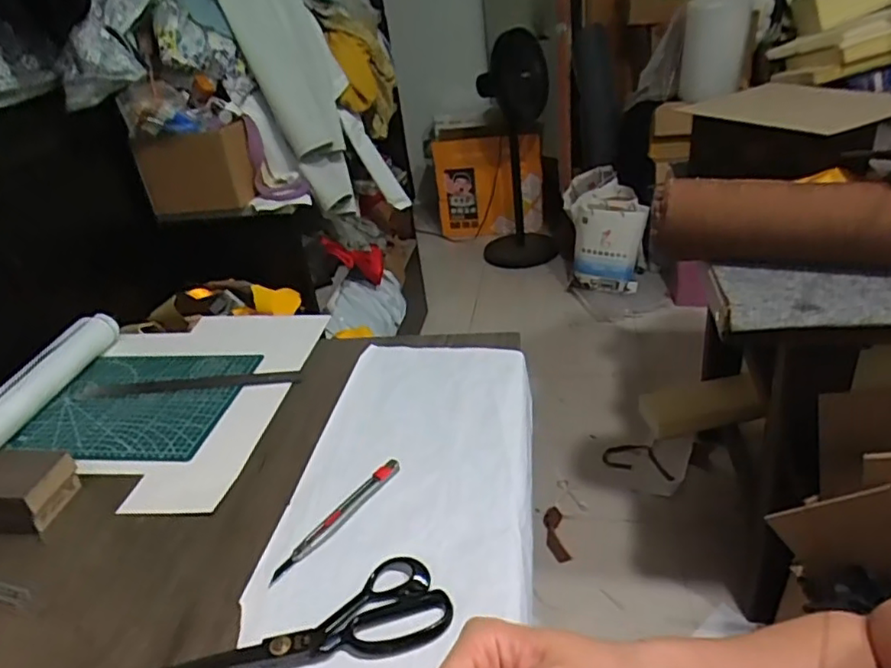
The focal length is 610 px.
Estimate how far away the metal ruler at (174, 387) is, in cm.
83.6
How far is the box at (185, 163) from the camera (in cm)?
126.3
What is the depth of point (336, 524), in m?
0.594
